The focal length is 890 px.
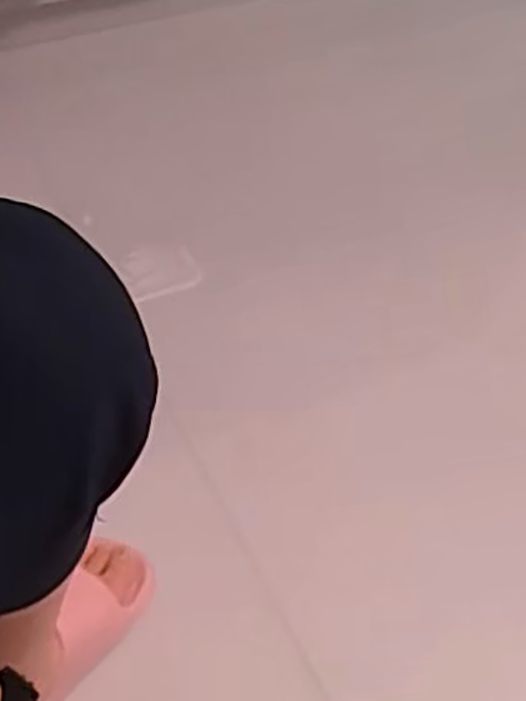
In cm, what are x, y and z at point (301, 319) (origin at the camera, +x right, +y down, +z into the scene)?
(8.2, -7.2, 198.1)

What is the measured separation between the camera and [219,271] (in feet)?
6.303

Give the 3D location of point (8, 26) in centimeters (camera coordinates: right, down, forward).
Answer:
(-38.3, -48.7, 128.4)

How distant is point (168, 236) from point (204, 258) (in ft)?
0.335

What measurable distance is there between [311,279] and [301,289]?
3.6 cm

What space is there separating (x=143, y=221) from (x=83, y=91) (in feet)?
1.167

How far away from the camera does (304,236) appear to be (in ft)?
6.200

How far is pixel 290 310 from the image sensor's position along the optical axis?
1.975 meters

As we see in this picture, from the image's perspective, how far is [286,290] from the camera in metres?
1.926

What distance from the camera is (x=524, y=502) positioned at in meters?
1.094

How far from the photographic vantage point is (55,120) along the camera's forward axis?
1.545 metres

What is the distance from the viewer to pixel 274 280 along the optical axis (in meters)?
1.929

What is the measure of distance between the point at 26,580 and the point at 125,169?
1.279 m

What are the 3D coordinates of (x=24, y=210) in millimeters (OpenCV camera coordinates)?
(-119, -70, 431)

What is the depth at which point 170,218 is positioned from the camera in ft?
5.985

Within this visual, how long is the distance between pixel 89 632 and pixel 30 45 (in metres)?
0.977

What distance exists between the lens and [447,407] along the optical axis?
5.637 feet
